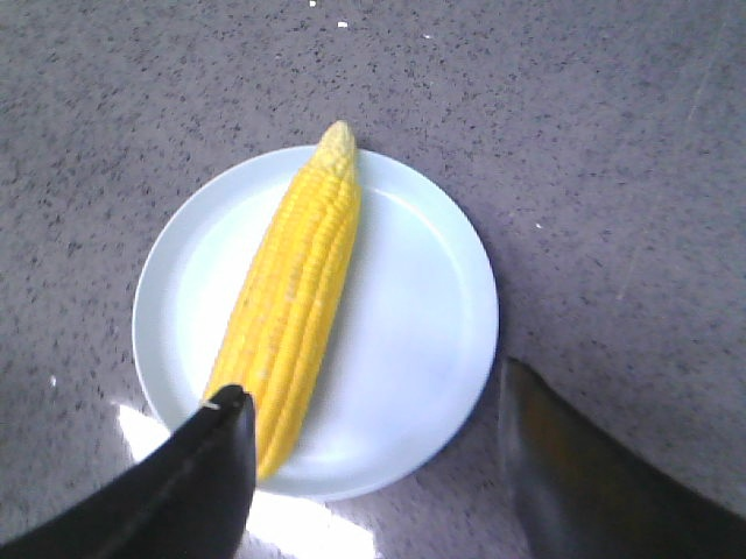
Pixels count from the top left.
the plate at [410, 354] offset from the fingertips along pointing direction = 17 centimetres
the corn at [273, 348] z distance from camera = 25 centimetres
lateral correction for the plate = right
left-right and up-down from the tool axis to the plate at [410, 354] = right by 2 centimetres; down by 8 centimetres
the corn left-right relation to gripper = left
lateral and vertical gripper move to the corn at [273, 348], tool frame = left by 5 centimetres; down by 5 centimetres
